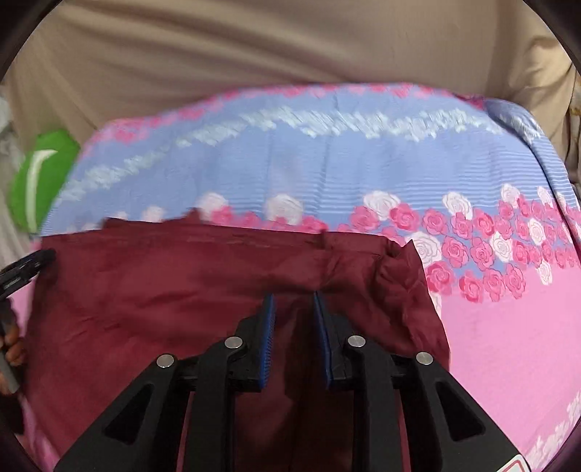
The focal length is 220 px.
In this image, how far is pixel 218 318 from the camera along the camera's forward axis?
0.453ft

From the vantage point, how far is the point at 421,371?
58mm

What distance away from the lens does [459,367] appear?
122 millimetres

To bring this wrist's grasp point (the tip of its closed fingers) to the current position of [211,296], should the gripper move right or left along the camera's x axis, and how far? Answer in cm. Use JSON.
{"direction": "left", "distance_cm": 5.7}

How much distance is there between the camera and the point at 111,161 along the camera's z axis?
0.360 metres

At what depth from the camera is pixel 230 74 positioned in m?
0.320

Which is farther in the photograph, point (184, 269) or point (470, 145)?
point (470, 145)

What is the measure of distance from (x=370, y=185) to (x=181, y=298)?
214 mm

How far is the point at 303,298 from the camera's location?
0.139 m

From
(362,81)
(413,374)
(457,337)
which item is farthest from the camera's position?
(362,81)

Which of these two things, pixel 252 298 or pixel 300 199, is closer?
pixel 252 298

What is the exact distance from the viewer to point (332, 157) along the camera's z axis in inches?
10.16

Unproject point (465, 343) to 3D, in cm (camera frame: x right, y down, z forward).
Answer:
(14.3, 8.1, 13.1)

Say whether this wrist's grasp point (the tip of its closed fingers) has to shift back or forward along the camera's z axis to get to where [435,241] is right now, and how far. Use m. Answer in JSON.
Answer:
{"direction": "forward", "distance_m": 0.056}

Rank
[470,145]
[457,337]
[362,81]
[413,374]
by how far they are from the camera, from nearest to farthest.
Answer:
[413,374] → [457,337] → [470,145] → [362,81]

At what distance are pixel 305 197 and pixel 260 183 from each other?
59mm

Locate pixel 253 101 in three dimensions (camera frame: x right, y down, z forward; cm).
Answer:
(-7.0, -25.8, 34.0)

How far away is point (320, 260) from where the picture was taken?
0.155 m

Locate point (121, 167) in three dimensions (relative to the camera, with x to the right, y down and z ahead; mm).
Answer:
(-358, -163, 347)

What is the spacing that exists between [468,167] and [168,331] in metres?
0.371

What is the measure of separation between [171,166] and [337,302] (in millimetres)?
329

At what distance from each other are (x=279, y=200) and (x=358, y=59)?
0.307 meters

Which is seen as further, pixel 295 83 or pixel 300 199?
pixel 295 83

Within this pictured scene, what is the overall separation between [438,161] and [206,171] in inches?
12.30

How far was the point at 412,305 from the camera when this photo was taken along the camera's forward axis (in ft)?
0.393

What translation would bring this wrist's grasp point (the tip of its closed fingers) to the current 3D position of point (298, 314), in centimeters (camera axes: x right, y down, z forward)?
(0.3, 0.6, 0.2)

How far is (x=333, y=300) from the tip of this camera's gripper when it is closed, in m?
0.025
